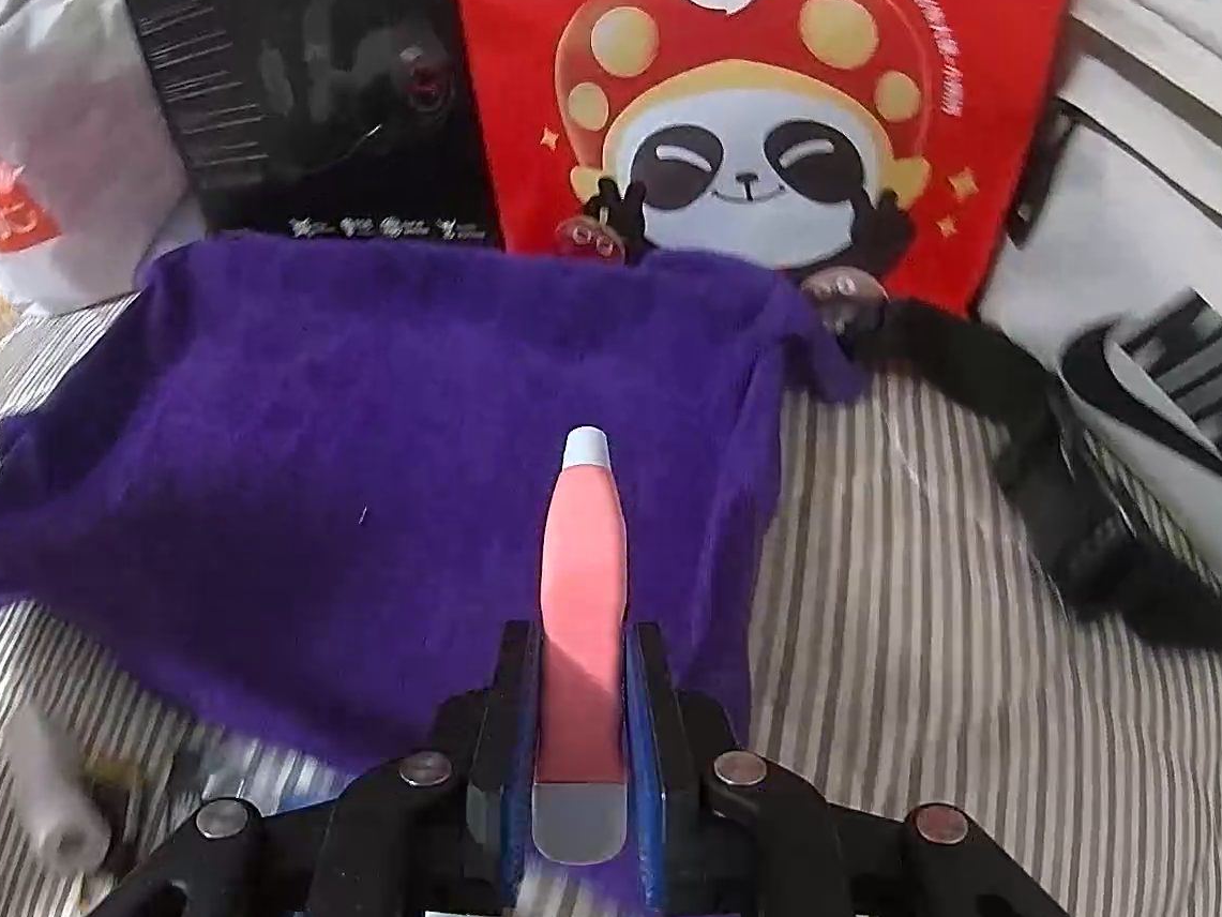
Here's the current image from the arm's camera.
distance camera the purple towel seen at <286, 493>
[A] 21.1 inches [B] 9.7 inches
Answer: B
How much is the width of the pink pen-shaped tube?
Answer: 0.6 inches
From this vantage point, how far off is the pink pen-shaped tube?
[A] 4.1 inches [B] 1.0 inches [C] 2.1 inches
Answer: A
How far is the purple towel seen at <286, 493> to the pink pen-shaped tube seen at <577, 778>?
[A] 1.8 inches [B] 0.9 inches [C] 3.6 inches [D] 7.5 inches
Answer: D
